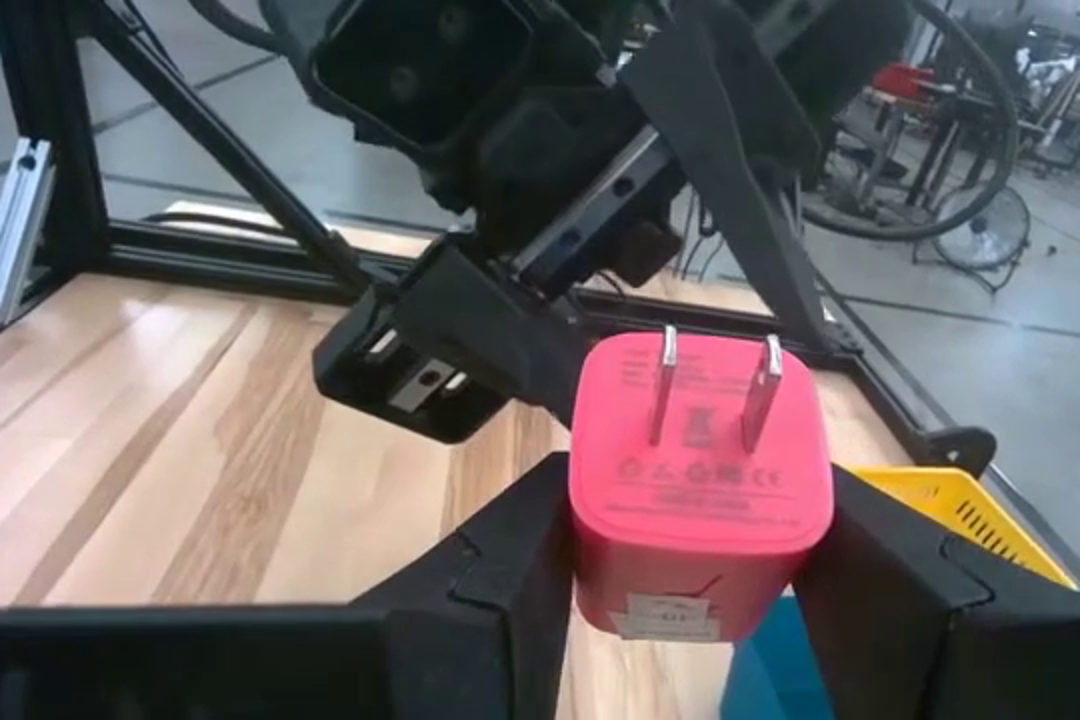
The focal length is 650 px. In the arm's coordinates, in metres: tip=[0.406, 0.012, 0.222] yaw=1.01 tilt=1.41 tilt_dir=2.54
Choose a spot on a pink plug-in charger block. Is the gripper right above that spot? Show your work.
Pink plug-in charger block: at (701, 477)
Where the gripper would land: (681, 476)
Offset right in the image ≈ -0.004 m
Offset up in the image ≈ -0.018 m
Image right, in the arm's axes = (cos(yaw), sin(yaw)) = (cos(1.01), sin(1.01)) = (0.532, 0.847)
Image up, in the arm's axes = (-sin(yaw), cos(yaw)) = (-0.847, 0.532)
Move = offset right × image right + offset up × image up = -0.004 × (0.532, 0.847) + (-0.018) × (-0.847, 0.532) = (0.013, -0.013) m
Target = tip + move = (0.406, 0.012) + (0.013, -0.013) = (0.419, -0.001) m
Distance to move = √(0.013² + (-0.013)²) = 0.018 m
Lined up (within 0.02 m)? 0.018 < 0.02, so yes
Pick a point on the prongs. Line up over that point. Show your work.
Prongs: at (757, 403)
Where the gripper would land: (681, 476)
Offset right in the image ≈ 0.002 m
Offset up in the image ≈ -0.012 m, after correcting for the viewing angle (in raw pixels, the point is above the landing spot)
Image right, in the arm's axes = (cos(yaw), sin(yaw)) = (cos(1.01), sin(1.01)) = (0.532, 0.847)
Image up, in the arm's axes = (-sin(yaw), cos(yaw)) = (-0.847, 0.532)
Move = offset right × image right + offset up × image up = 0.002 × (0.532, 0.847) + (-0.012) × (-0.847, 0.532) = (0.011, -0.005) m
Target = tip + move = (0.406, 0.012) + (0.011, -0.005) = (0.417, 0.007) m
Distance to move = √(0.011² + (-0.005)²) = 0.012 m
Lined up already (within 0.02 m)? 0.012 < 0.02, so yes
